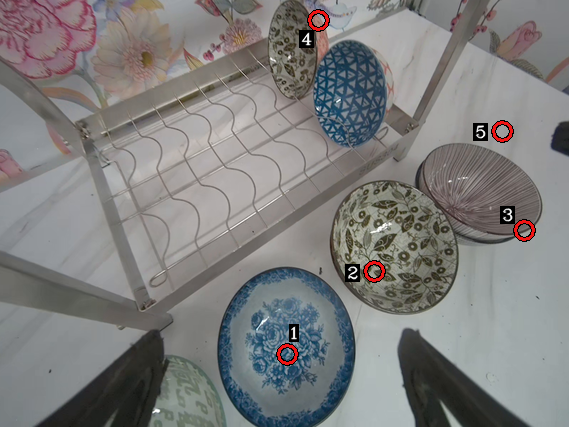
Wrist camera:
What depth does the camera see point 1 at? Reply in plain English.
24.4 cm or so.
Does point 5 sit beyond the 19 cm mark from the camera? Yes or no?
Yes.
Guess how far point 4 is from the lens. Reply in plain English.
Somewhere near 31.0 cm.
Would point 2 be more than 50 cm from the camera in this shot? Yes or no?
No.
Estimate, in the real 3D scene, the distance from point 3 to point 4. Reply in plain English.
~32.1 cm
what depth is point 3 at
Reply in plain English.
I'd say 22.5 cm.
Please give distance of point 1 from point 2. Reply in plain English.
Somewhere around 12.2 cm.
